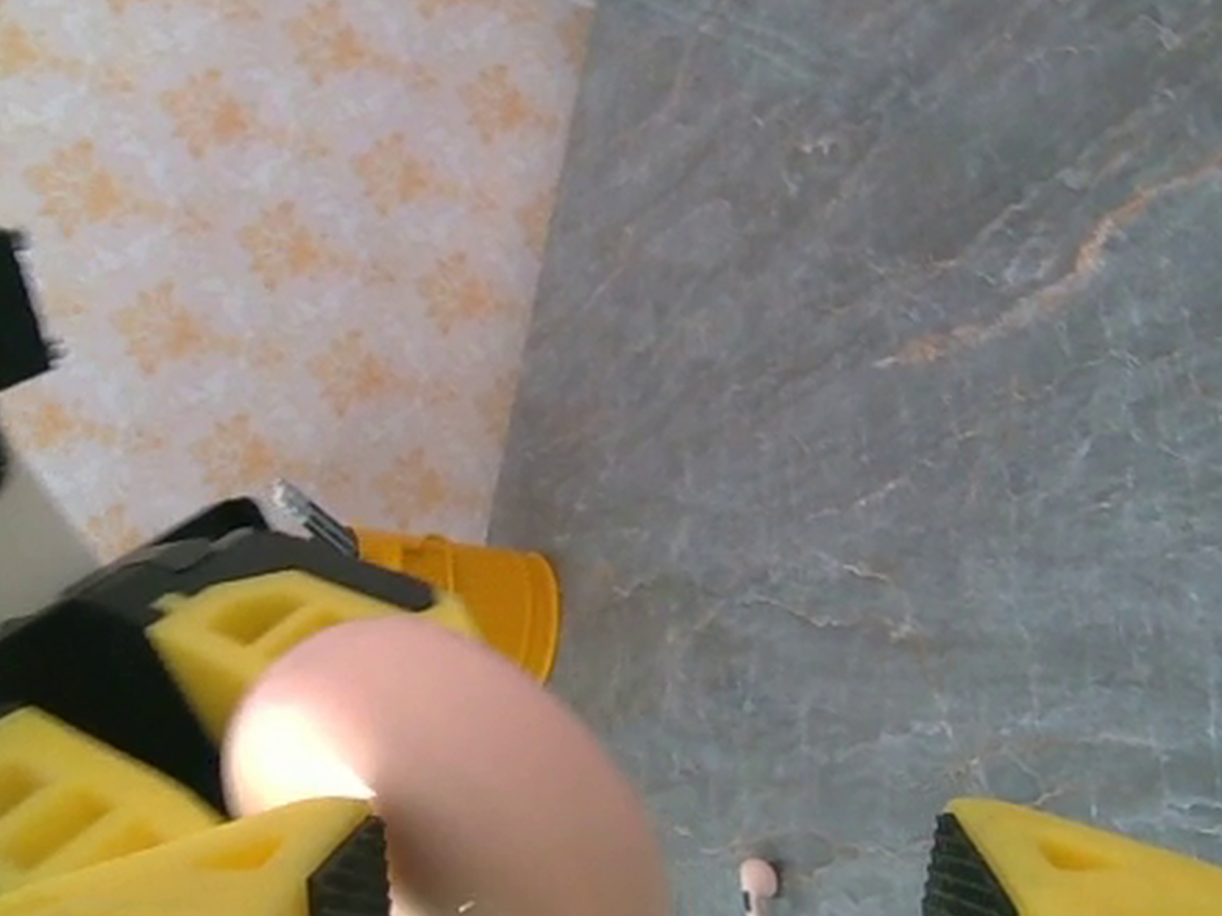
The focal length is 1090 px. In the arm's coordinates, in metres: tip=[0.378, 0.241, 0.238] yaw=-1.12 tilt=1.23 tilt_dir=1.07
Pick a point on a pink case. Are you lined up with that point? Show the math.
Pink case: at (463, 839)
Spot straight below the gripper: right of the image
Gap right in the image ≈ -0.009 m
Gap up in the image ≈ 0.001 m
Image right, in the arm's axes = (cos(yaw), sin(yaw)) = (cos(-1.12), sin(-1.12)) = (0.436, -0.900)
Image up, in the arm's axes = (-sin(yaw), cos(yaw)) = (0.900, 0.436)
Move = gap right × image right + gap up × image up = -0.009 × (0.436, -0.900) + 0.001 × (0.900, 0.436) = (-0.003, 0.009) m
New position = tip + move = (0.378, 0.241) + (-0.003, 0.009) = (0.375, 0.250) m
Distance to move = √((-0.003)² + 0.009²) = 0.009 m
Lined up (within 0.02 m)? 0.009 < 0.02, so yes
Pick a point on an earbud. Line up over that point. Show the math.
Earbud: at (758, 903)
Spot straight below the gripper: right of the image
Gap right in the image ≈ -0.274 m
Gap up in the image ≈ 0.001 m
Image right, in the arm's axes = (cos(yaw), sin(yaw)) = (cos(-1.12), sin(-1.12)) = (0.436, -0.900)
Image up, in the arm's axes = (-sin(yaw), cos(yaw)) = (0.900, 0.436)
Move = gap right × image right + gap up × image up = -0.274 × (0.436, -0.900) + 0.001 × (0.900, 0.436) = (-0.119, 0.247) m
New position = tip + move = (0.378, 0.241) + (-0.119, 0.247) = (0.259, 0.488) m
Distance to move = √((-0.119)² + 0.247²) = 0.274 m
Already lined up (within 0.02 m)? 0.274 ≥ 0.02, so no
